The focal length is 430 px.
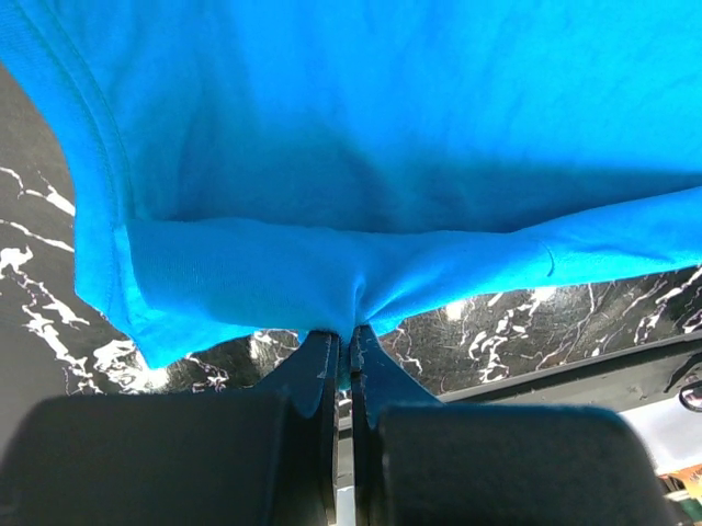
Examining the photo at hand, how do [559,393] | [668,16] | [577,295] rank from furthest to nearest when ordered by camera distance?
[559,393]
[577,295]
[668,16]

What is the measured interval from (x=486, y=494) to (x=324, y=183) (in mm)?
173

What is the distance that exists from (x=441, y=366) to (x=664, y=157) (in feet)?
0.683

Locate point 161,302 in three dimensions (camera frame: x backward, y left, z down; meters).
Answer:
(-0.159, 0.071, 0.013)

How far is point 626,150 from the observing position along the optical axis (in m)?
0.228

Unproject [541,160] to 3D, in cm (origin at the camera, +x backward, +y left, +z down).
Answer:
(-21.8, -9.7, -5.5)

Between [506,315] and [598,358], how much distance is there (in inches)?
6.57

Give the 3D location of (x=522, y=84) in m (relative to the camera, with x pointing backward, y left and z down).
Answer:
(-0.186, -0.074, -0.080)

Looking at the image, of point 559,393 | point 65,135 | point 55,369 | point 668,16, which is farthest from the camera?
point 559,393

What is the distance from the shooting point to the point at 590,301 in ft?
1.099

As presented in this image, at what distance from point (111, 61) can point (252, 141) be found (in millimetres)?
55

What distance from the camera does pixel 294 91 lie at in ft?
0.538

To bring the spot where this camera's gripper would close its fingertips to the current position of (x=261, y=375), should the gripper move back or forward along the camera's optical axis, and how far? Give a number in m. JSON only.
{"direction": "back", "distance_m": 0.063}

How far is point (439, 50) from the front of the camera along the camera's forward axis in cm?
16.4

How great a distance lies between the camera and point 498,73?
0.179 meters

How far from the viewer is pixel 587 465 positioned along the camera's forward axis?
3.0 cm

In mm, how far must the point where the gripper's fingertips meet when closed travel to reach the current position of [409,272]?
40

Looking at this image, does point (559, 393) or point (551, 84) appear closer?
point (551, 84)

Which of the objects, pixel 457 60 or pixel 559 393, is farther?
pixel 559 393

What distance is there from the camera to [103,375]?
0.258m

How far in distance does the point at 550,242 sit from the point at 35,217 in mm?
245

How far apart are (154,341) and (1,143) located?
0.336 ft

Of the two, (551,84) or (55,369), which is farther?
(55,369)

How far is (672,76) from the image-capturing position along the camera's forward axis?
20.1cm

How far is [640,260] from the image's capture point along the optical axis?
9.74 inches

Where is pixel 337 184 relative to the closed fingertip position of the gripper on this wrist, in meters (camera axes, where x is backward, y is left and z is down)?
(-0.049, 0.005, -0.058)

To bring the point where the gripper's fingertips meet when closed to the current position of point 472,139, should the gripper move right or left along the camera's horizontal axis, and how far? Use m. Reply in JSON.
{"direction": "right", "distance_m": 0.058}
